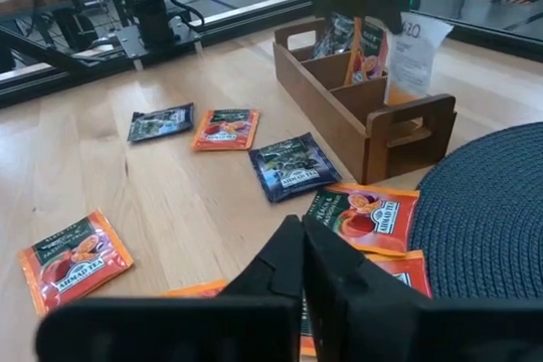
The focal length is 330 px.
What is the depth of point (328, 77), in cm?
37.9
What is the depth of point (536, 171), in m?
0.255
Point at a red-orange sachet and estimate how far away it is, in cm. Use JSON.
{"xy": [225, 132], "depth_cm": 35.3}
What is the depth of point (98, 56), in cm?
53.7
